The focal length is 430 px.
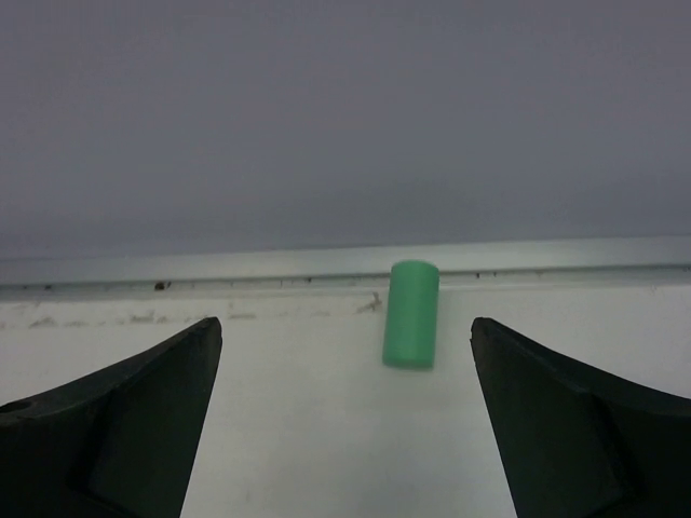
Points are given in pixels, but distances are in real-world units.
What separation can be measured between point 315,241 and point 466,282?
10.6 centimetres

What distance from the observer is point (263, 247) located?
0.991 ft

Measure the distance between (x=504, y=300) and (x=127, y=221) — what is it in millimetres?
262

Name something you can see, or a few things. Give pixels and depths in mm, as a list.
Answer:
- metal rail [217, 269]: 294 mm
- mint-green cylinder [410, 313]: 255 mm

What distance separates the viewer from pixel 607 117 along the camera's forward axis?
212 millimetres

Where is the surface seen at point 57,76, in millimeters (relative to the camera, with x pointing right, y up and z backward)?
(-136, 87, -192)

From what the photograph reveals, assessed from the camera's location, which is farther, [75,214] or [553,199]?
[75,214]

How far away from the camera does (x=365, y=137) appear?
227 mm

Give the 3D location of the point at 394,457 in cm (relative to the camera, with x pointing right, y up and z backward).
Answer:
(2.2, -10.4, -22.9)

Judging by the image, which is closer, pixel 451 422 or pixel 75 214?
pixel 451 422

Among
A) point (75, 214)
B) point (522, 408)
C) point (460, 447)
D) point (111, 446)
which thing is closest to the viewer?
point (111, 446)

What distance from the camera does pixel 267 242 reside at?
30.2 centimetres

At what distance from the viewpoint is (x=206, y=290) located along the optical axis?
28.6 centimetres

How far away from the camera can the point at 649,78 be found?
7.54 inches

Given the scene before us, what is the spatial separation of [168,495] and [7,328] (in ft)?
0.91

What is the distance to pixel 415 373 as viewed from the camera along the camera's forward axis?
0.24m

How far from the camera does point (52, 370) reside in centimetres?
27.7

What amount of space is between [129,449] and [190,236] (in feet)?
0.79
